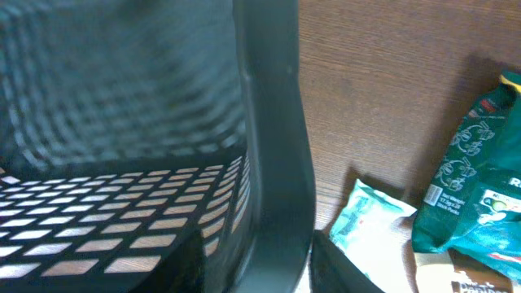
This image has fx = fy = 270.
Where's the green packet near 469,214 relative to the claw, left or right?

right

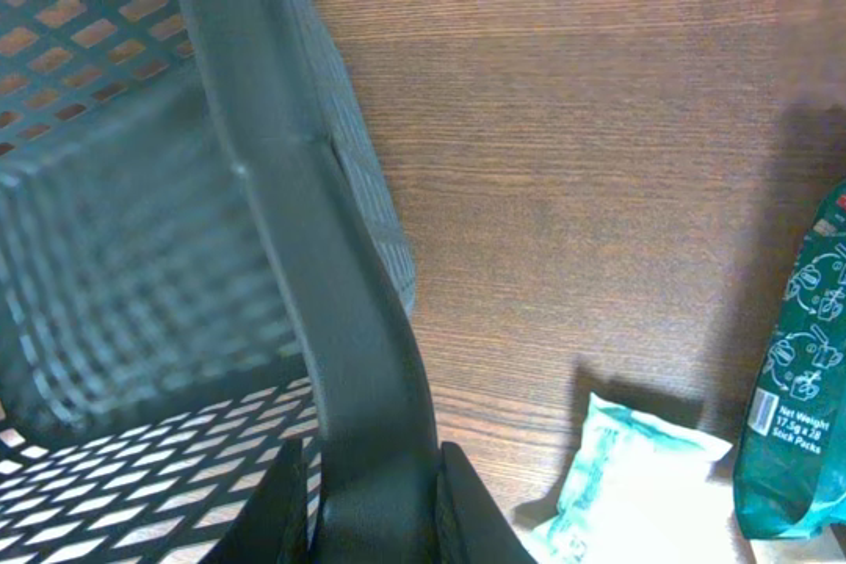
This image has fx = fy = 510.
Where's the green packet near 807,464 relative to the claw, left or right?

right

